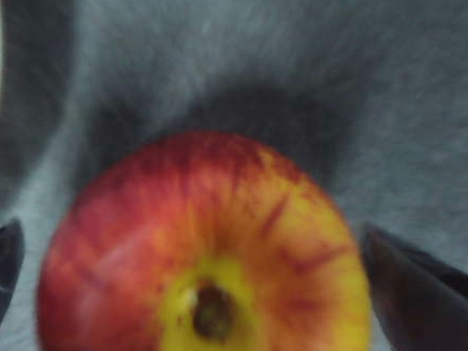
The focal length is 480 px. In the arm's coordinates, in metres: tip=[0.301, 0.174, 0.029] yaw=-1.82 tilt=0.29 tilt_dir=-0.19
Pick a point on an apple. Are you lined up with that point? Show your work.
Apple: at (206, 274)
Going straight down, the gripper lands at: (192, 235)
Error right in the image ≈ 0.003 m
Error up in the image ≈ 0.005 m, after correcting for the viewing angle (in raw pixels, the point is below the landing spot)
Image right, in the arm's axes = (cos(yaw), sin(yaw)) = (cos(-1.82), sin(-1.82)) = (-0.247, -0.969)
Image up, in the arm's axes = (-sin(yaw), cos(yaw)) = (0.969, -0.247)
Move = error right · image right + error up · image up = 0.003 · (-0.247, -0.969) + 0.005 · (0.969, -0.247) = (0.004, -0.004) m
New position = tip + move = (0.301, 0.174) + (0.004, -0.004) = (0.305, 0.170) m
Distance to move = √(0.004² + (-0.004)²) = 0.006 m
Lined up (within 0.02 m)? 0.006 < 0.02, so yes
